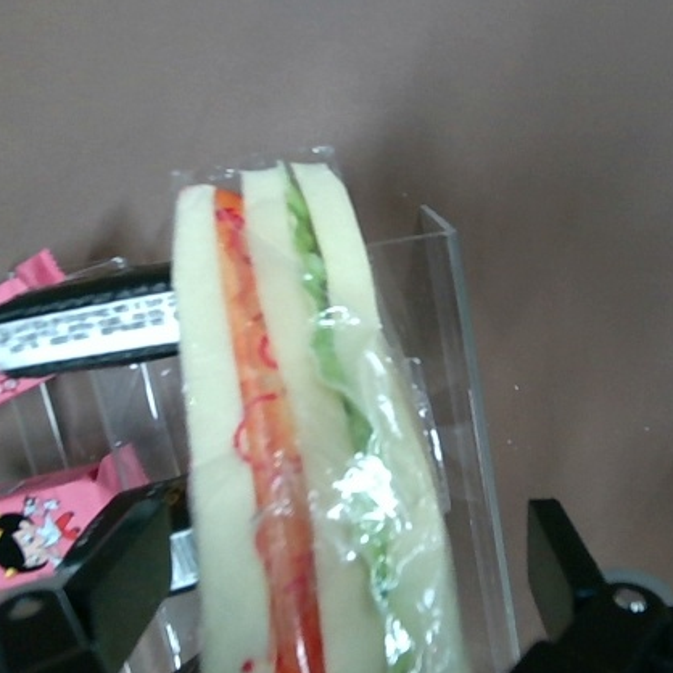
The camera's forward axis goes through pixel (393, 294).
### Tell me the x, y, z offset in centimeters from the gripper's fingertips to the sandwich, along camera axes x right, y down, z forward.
[-1.1, -1.8, -2.0]

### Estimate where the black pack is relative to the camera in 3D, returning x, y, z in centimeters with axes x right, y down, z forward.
[-10.4, 1.0, 20.7]

